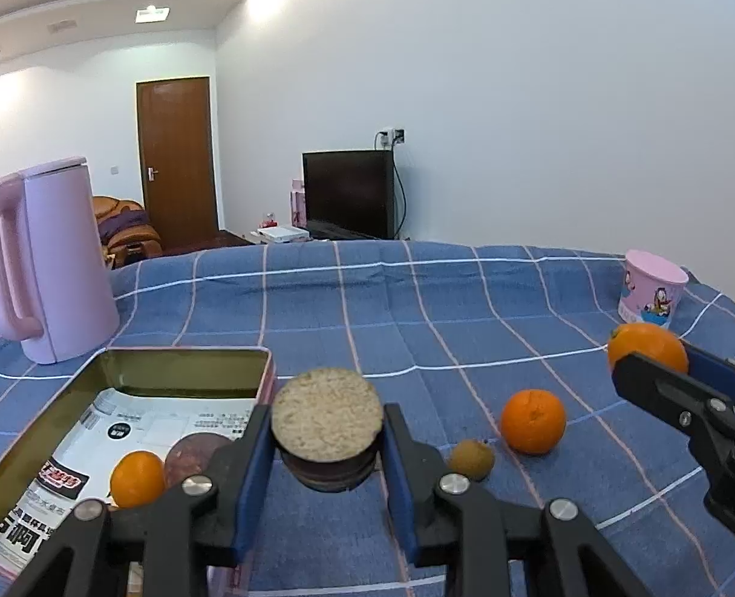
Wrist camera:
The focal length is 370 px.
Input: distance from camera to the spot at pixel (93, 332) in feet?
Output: 1.1 feet
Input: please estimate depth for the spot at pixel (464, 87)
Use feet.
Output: 4.3 feet
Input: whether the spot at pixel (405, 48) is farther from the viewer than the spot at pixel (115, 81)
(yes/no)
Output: no
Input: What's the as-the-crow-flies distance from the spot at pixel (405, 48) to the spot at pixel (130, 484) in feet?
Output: 6.2 feet
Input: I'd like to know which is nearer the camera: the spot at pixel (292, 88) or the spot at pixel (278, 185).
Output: the spot at pixel (292, 88)
